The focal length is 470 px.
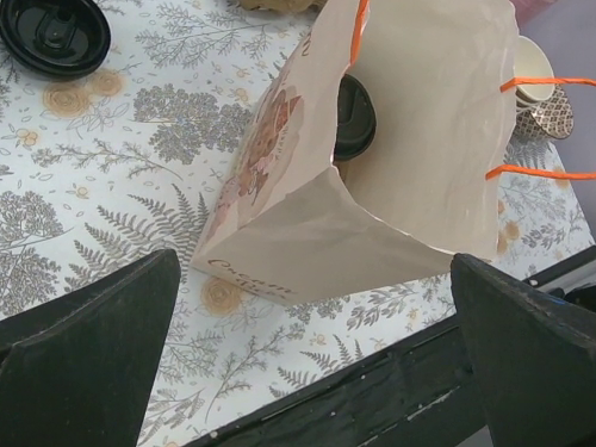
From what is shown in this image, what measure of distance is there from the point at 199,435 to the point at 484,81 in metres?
0.379

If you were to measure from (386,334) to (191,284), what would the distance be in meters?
0.229

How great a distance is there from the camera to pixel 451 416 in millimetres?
544

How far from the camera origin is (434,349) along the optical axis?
56.0 centimetres

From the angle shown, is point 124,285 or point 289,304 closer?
point 124,285

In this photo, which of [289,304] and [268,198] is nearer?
[268,198]

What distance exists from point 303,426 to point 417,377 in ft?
0.504

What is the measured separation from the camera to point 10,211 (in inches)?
15.83

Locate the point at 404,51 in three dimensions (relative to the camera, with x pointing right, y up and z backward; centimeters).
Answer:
(9.3, 14.9, -39.6)

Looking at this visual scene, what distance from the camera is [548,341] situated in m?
0.085

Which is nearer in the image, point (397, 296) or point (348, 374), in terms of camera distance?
point (348, 374)

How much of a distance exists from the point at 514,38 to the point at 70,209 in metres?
0.391

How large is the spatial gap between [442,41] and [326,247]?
0.204m

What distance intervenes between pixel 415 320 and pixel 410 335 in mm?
19

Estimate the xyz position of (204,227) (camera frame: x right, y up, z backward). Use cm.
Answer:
(-9.1, -0.3, -46.3)

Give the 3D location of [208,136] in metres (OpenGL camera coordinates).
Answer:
(-0.095, 0.093, -0.498)

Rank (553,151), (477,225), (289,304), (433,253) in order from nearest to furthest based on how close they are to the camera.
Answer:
(433,253), (477,225), (289,304), (553,151)

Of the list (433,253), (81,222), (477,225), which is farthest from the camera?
(81,222)

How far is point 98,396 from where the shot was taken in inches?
3.94

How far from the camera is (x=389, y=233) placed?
9.80 inches

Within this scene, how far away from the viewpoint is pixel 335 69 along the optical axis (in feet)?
0.856

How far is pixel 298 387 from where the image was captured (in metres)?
0.473

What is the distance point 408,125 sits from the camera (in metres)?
0.416
